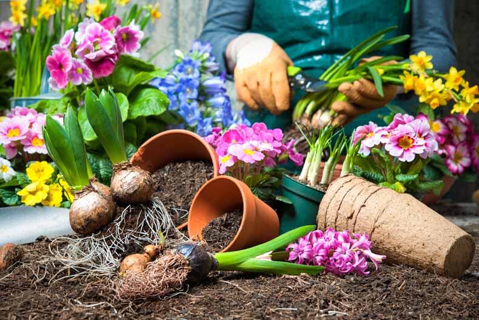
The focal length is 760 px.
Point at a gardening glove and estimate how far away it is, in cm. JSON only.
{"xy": [259, 72], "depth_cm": 125.0}
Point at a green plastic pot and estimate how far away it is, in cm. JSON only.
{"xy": [299, 204], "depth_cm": 106.3}
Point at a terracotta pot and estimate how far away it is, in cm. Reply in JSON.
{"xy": [230, 201], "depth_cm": 104.3}
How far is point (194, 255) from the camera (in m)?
0.889
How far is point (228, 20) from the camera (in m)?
1.481
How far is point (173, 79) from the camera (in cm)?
127.3
